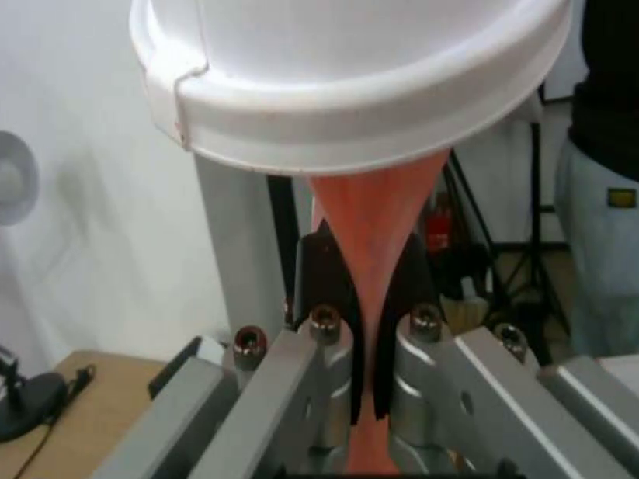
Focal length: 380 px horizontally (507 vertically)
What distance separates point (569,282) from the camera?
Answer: I'd estimate 86.8 inches.
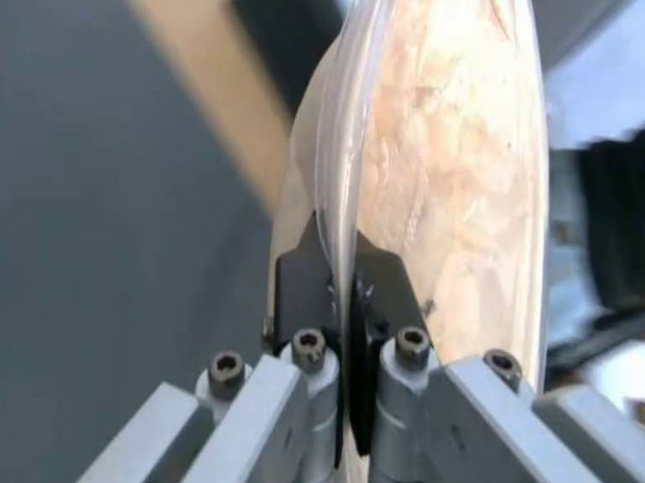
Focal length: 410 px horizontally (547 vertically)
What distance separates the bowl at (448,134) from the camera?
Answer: I'd estimate 7.0 inches.
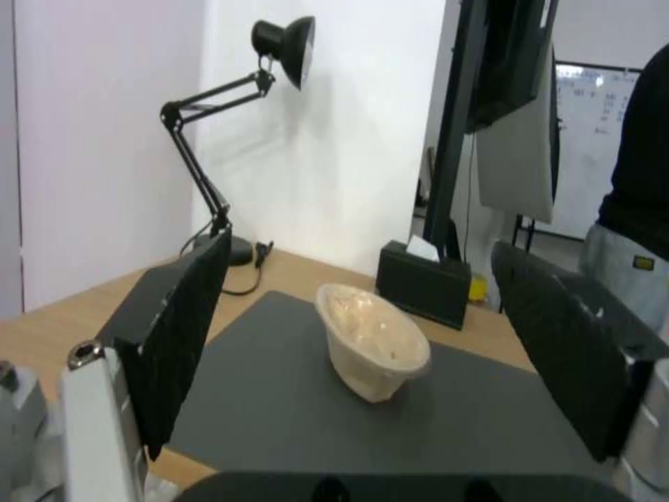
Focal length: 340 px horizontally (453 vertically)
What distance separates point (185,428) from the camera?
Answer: I'd estimate 14.6 inches.
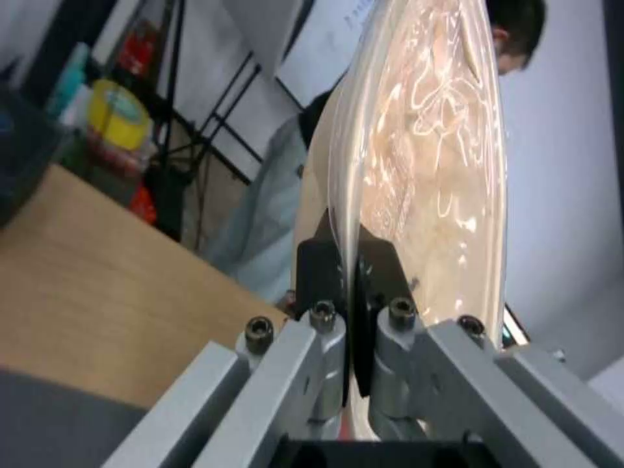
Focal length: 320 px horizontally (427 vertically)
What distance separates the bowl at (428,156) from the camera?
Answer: I'd estimate 6.9 inches.
